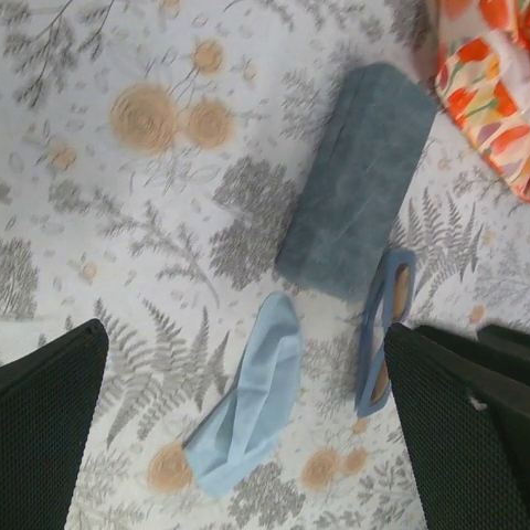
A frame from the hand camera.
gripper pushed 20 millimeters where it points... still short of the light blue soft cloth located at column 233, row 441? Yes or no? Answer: Yes.
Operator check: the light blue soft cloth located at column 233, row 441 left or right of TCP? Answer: Left.
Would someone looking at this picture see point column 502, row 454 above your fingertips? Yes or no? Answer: No.
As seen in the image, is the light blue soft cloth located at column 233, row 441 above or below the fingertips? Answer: Below.
